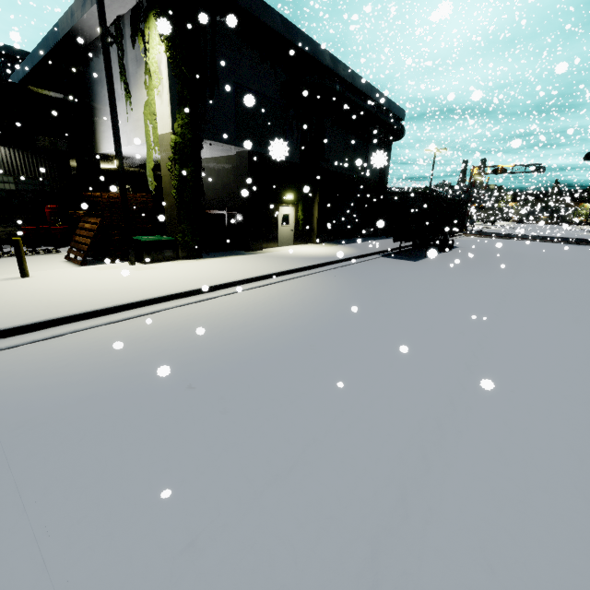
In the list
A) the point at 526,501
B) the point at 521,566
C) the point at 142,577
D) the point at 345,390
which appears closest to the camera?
the point at 142,577

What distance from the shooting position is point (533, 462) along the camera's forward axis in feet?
10.6

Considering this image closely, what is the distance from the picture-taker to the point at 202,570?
2154 millimetres

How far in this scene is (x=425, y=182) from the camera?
7406cm

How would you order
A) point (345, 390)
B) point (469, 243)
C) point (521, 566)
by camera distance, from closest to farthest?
point (521, 566), point (345, 390), point (469, 243)

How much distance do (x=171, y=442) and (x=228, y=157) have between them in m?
15.7

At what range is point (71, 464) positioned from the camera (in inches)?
117

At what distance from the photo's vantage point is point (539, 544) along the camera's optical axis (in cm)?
241

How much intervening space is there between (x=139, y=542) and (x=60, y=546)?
1.94 feet

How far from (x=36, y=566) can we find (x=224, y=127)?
1491 cm

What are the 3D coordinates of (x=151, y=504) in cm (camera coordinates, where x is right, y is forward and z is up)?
(-127, 262, -186)

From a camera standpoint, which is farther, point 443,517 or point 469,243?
point 469,243

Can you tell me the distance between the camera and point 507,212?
2584 inches

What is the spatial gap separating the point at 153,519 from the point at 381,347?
4490 millimetres

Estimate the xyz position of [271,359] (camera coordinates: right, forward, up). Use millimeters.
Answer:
(-414, 5195, -1128)

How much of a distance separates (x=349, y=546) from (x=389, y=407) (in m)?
1.95

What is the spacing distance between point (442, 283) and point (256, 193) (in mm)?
9785

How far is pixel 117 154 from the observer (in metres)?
10.1

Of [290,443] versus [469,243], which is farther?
[469,243]

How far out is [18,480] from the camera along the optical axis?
2793 mm

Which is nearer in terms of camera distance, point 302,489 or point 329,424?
point 302,489

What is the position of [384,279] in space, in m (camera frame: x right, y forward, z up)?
(3.54, 11.62, 0.60)

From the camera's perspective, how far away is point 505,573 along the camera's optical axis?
2205mm
